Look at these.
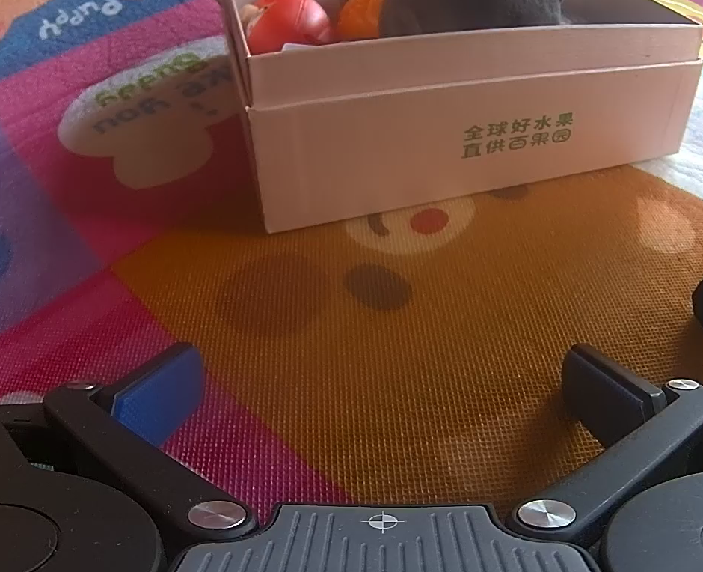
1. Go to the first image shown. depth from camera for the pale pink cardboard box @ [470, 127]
19 centimeters
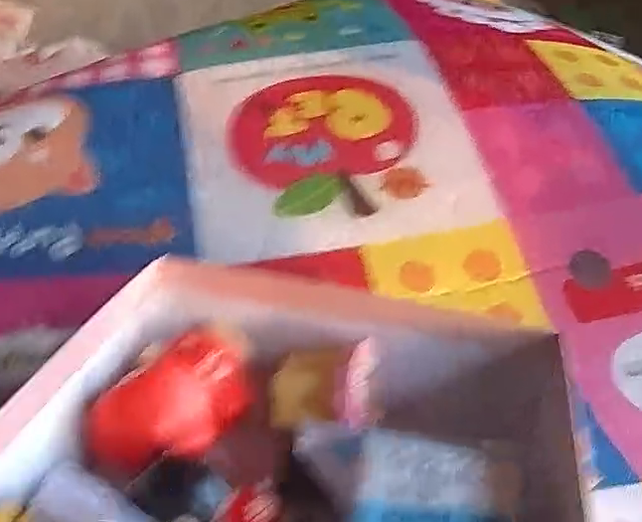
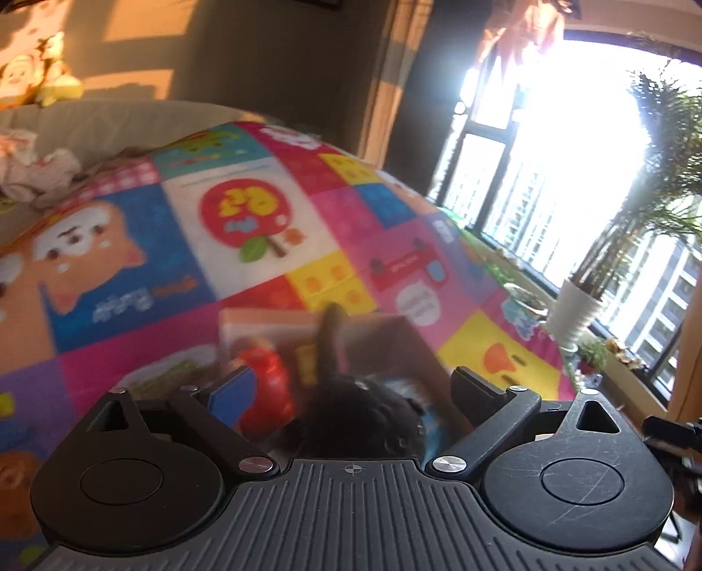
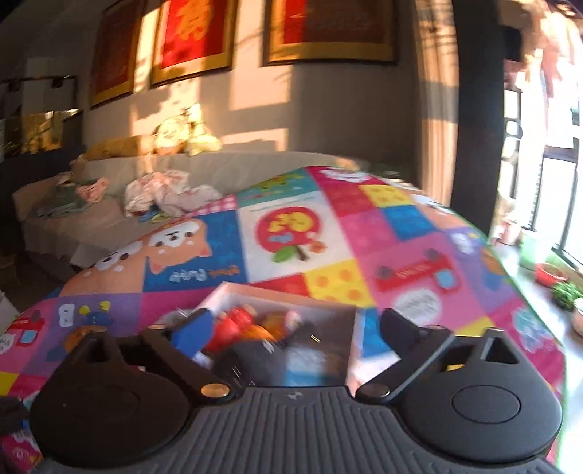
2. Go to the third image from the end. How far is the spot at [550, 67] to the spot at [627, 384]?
28 centimeters
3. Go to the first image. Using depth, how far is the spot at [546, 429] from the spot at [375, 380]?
5 centimeters
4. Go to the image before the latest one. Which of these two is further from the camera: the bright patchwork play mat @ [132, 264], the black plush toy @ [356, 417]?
the bright patchwork play mat
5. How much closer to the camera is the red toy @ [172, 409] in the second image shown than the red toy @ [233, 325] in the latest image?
4 centimeters
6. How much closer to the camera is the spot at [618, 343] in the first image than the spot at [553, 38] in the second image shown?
45 centimeters
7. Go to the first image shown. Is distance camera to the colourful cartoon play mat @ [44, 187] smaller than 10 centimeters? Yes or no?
no
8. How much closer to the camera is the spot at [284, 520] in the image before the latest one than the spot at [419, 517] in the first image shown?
2 centimeters
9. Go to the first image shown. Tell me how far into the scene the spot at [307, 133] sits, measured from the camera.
17 centimeters
